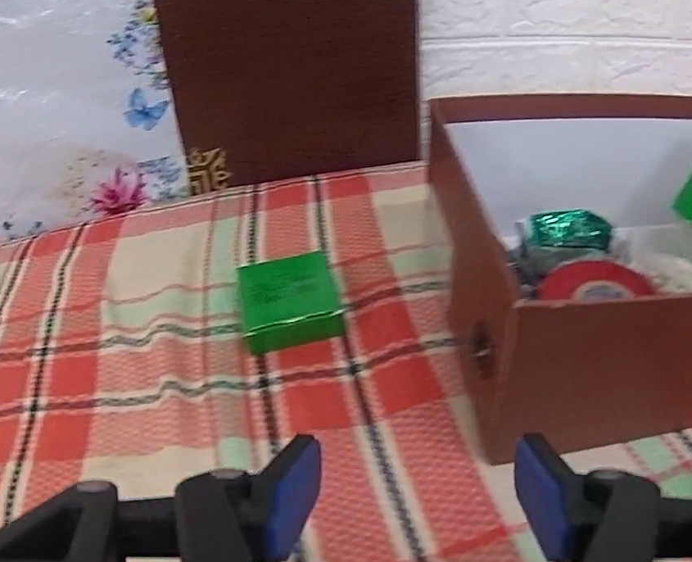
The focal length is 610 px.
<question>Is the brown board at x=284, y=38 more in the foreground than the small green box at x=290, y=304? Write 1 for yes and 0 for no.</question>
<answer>0</answer>
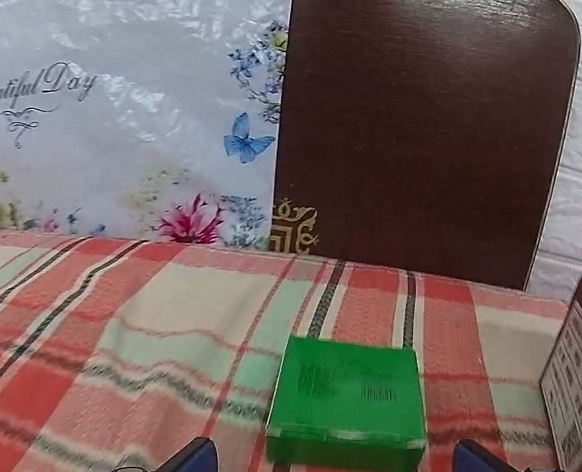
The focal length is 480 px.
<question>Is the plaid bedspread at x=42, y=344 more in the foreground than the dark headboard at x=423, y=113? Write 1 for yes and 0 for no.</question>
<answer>1</answer>
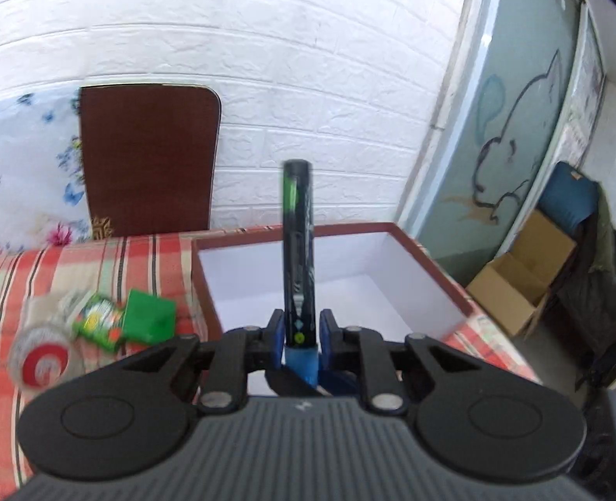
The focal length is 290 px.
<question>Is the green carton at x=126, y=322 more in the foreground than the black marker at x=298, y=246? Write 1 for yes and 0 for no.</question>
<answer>0</answer>
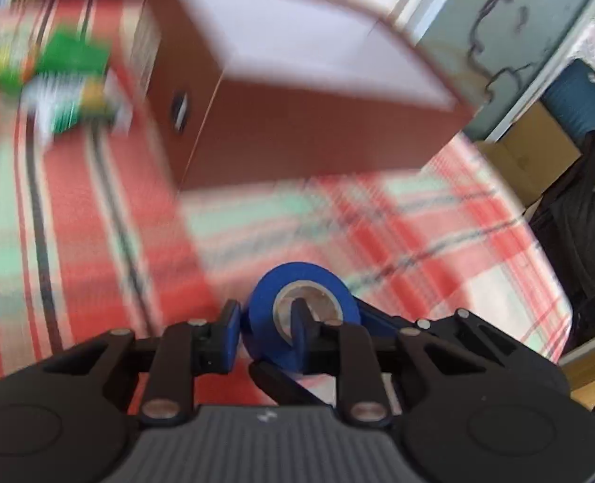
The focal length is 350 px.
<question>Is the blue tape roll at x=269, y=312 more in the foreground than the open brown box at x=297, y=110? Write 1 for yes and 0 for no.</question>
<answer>1</answer>
